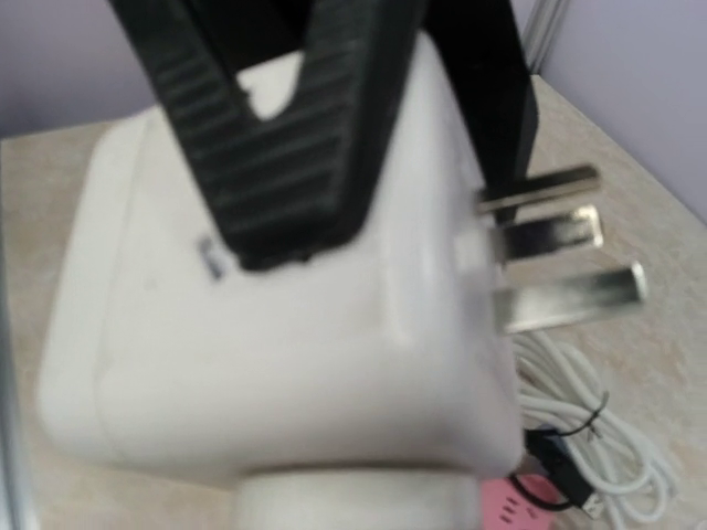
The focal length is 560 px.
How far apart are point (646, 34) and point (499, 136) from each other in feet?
2.129

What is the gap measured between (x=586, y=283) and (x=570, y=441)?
27.6 cm

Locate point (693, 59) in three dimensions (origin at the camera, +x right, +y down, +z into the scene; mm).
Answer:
(400, -239, 571)

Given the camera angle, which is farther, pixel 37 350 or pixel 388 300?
pixel 37 350

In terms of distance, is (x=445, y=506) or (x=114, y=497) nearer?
(x=445, y=506)

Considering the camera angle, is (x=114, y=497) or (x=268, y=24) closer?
(x=268, y=24)

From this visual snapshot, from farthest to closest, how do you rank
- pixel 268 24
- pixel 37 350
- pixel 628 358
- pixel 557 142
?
pixel 557 142
pixel 628 358
pixel 37 350
pixel 268 24

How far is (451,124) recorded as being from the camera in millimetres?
69

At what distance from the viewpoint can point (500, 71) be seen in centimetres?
13.2

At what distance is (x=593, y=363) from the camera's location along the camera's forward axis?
1.411 feet

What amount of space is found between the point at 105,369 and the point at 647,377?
468 mm

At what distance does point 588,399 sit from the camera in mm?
299

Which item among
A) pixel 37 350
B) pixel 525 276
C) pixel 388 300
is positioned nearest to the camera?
pixel 388 300

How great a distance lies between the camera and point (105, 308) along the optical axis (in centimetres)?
6.5

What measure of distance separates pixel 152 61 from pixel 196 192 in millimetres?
19

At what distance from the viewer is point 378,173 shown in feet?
0.186

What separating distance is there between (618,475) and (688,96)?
1.624 feet

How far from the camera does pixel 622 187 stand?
0.616 metres

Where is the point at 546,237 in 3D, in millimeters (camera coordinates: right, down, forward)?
(32, -4, 87)

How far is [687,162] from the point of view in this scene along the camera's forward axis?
610mm

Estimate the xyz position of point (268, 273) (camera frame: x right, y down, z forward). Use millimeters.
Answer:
(-8, 1, 57)

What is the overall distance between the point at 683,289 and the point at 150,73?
0.575m

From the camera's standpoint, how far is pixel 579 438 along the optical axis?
1.003ft
